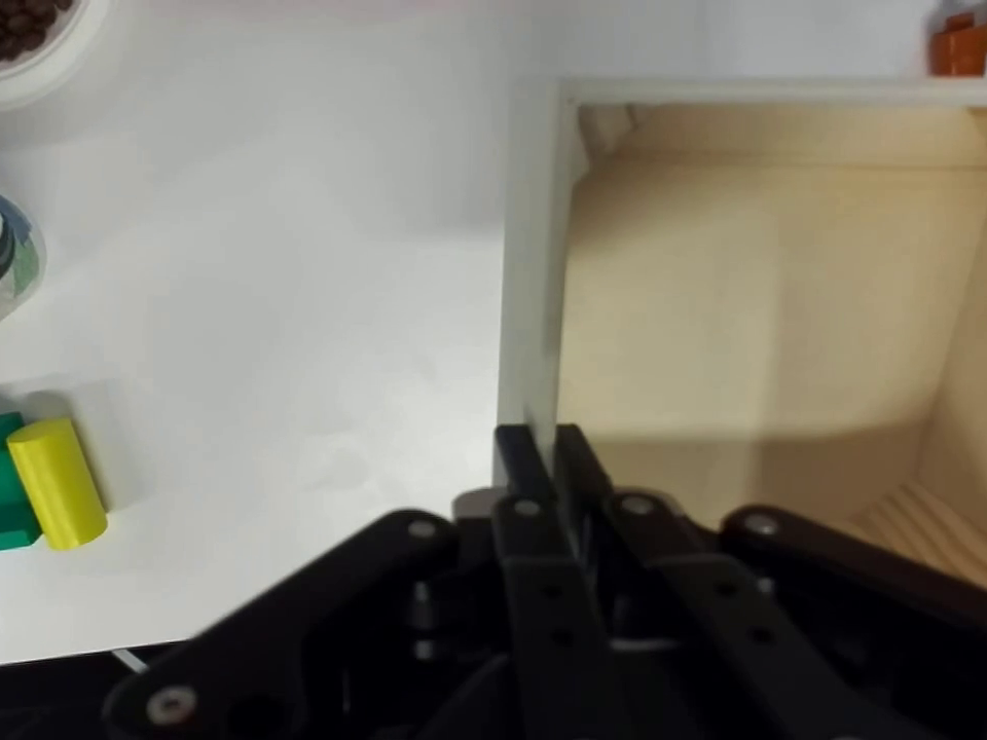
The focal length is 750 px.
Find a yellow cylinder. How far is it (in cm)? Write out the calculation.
Location: (59, 486)
Edge pixels: (35, 422), (81, 544)
Apparent span = sqrt((81 - 35)**2 + (544 - 422)**2) = 130 px
True span ~ 6.4 cm
Distance from the camera = focal length * true span / apparent span = 750 * 6.4 / 130 = 36.9 cm
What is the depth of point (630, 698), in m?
0.086
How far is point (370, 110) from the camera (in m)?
0.320
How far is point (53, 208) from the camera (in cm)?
34.0
